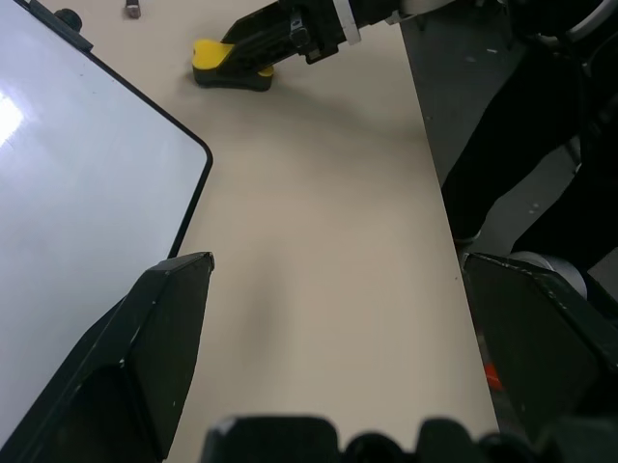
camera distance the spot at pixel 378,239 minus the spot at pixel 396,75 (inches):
-4.8
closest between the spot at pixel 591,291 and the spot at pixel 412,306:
spot at pixel 412,306
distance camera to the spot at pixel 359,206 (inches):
10.3
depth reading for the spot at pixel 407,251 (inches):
9.6
